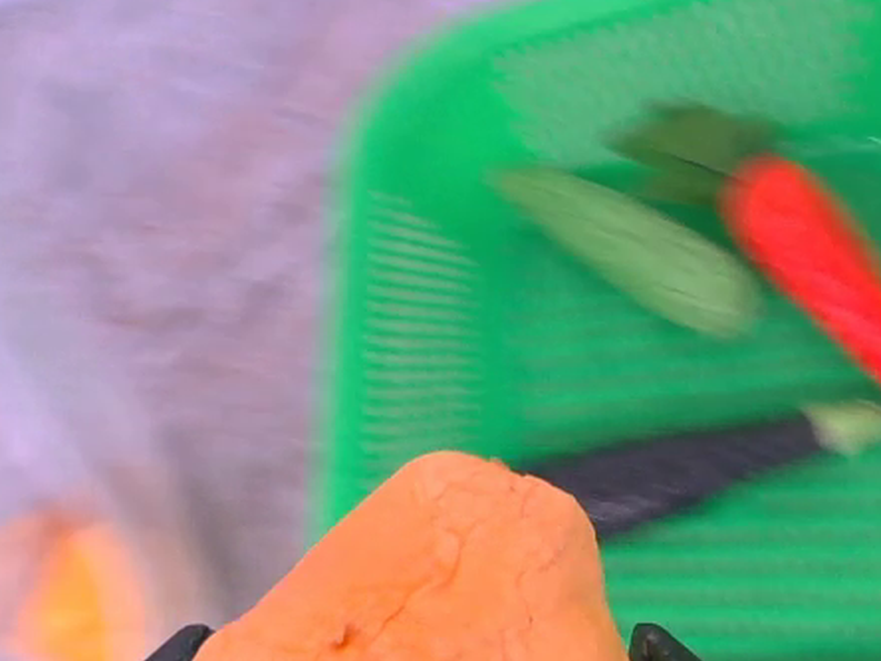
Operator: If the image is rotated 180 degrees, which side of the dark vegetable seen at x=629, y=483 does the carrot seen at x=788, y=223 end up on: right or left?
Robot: Left.
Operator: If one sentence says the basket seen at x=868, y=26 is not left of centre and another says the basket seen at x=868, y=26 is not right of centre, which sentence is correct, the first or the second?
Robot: The first.
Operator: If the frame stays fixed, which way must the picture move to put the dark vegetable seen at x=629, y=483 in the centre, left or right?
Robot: Left.
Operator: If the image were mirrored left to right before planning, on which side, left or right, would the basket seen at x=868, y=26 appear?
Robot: Left.
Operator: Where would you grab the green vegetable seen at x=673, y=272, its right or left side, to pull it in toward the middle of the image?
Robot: Left.
